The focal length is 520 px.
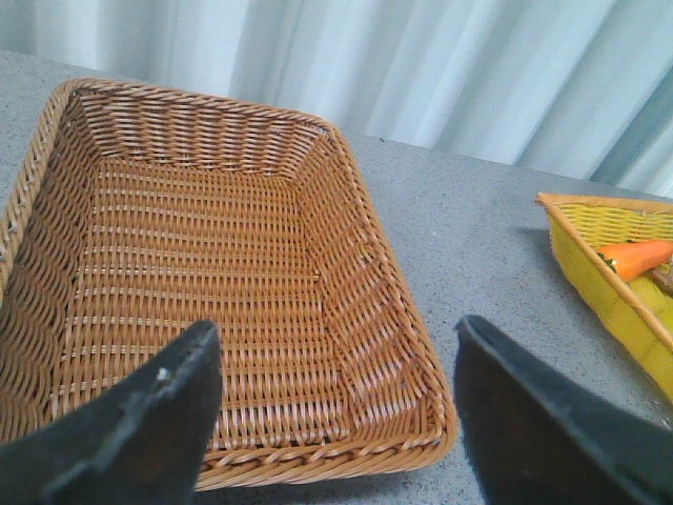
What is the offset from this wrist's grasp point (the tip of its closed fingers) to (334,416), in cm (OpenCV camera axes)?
(-0.1, 7.7, 19.4)

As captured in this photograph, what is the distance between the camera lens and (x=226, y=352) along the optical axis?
12.67 inches

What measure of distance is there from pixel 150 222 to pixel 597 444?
368 millimetres

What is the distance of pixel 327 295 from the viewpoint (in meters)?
0.382

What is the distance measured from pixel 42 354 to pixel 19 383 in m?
0.026

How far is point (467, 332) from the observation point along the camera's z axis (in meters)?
0.104

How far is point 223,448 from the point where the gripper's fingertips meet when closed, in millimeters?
190

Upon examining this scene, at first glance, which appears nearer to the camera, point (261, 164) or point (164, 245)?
point (164, 245)

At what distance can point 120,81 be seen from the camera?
420 millimetres

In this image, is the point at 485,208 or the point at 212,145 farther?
the point at 485,208

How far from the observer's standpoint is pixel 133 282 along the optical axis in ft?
1.122

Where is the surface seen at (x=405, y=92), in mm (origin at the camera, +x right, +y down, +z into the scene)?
(88, -180, 670)

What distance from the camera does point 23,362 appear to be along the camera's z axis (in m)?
0.256

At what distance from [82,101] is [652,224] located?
22.56 inches

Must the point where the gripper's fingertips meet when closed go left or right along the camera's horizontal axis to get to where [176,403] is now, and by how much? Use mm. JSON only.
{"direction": "left", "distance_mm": 25}

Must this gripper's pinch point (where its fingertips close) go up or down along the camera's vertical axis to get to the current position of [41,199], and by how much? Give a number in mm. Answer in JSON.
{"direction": "up", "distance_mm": 52}

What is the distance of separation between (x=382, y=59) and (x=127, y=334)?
46.3 centimetres

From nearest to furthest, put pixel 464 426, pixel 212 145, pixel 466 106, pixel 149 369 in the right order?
pixel 149 369
pixel 464 426
pixel 212 145
pixel 466 106

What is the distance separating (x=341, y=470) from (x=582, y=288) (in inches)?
13.95

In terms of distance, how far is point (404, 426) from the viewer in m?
0.282

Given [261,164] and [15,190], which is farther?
[261,164]

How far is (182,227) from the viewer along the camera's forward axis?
396 mm

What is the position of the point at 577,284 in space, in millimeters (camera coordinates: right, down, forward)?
(231, 51, 503)

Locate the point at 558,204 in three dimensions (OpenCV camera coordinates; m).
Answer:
(0.224, -0.027, 0.526)

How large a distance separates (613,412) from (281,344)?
0.921 ft

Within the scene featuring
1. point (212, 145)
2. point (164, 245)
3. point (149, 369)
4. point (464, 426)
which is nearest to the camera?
point (149, 369)

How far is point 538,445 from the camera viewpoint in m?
0.074
